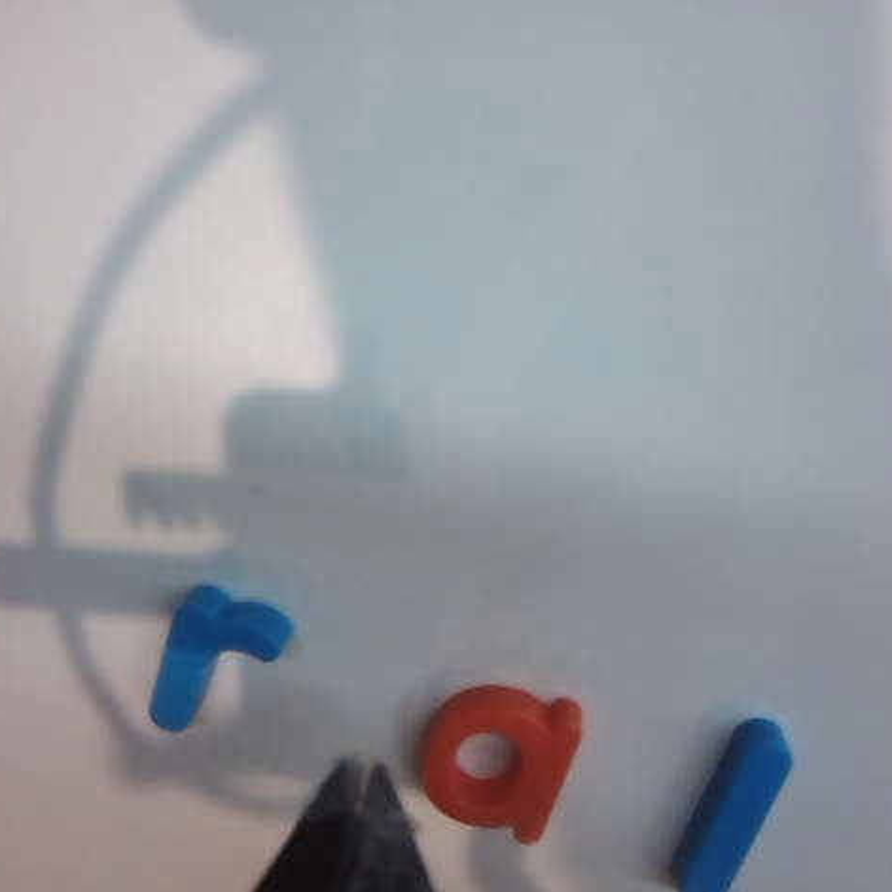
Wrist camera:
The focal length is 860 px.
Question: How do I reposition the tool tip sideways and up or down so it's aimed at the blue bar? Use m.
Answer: 0.050 m to the right, 0.027 m down.

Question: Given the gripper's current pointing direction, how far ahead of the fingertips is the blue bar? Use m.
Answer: 0.018 m.

